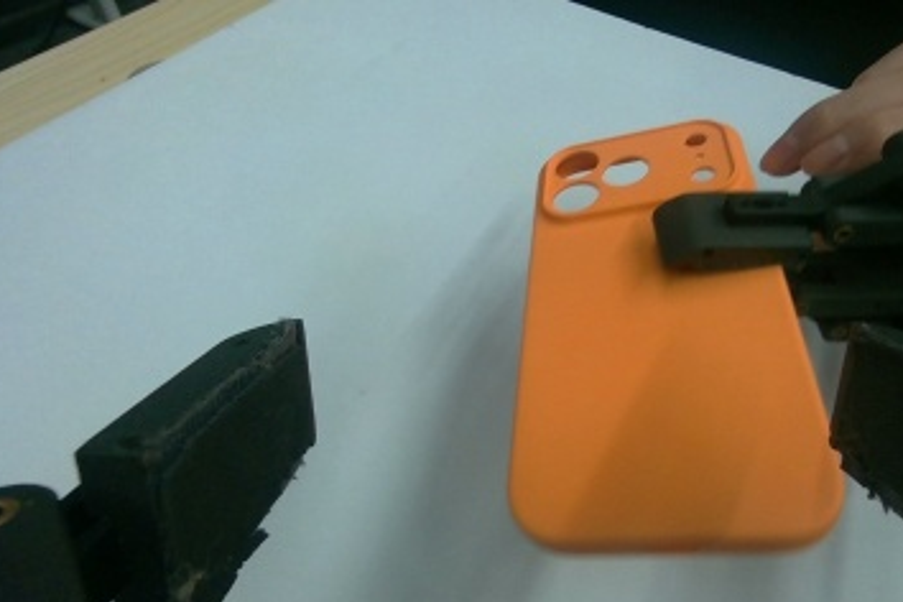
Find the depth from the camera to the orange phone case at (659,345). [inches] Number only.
5.5

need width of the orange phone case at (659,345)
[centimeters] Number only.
7.0

